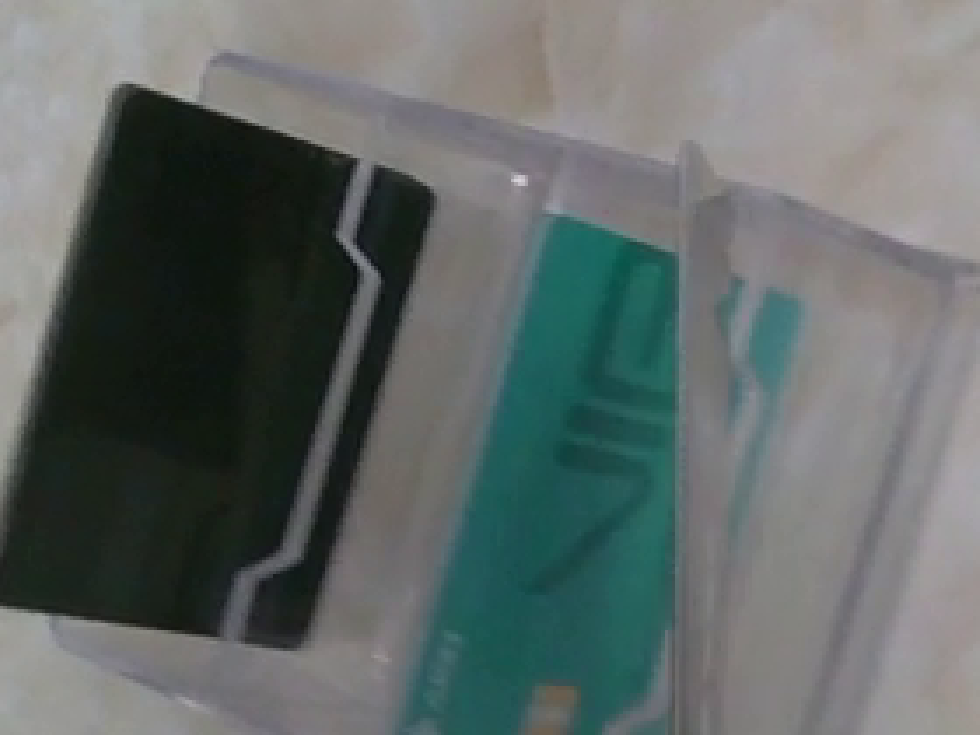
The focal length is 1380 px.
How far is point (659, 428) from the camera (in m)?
0.219
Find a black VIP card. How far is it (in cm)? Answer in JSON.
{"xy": [239, 274], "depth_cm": 22.4}
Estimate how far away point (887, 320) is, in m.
0.229
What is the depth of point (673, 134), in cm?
25.5
